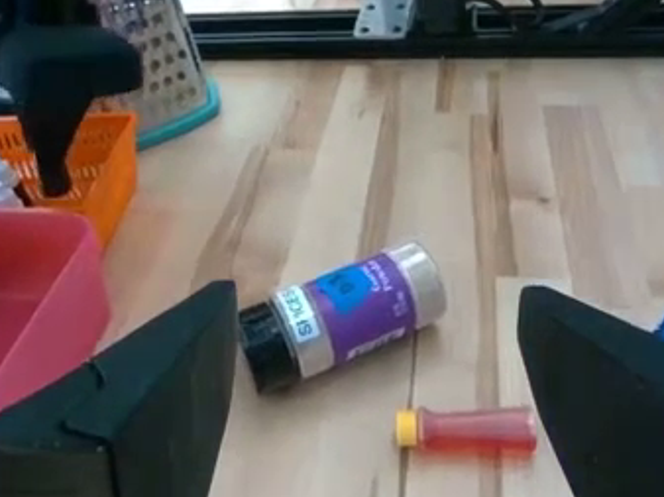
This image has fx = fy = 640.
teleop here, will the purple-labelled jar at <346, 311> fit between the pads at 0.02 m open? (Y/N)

N.

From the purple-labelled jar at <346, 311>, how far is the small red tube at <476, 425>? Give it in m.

0.082 m.

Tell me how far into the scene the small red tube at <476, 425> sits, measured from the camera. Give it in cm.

29.9 cm.

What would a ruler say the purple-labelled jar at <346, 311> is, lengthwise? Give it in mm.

108 mm.

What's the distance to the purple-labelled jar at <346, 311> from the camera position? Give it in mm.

323 mm.

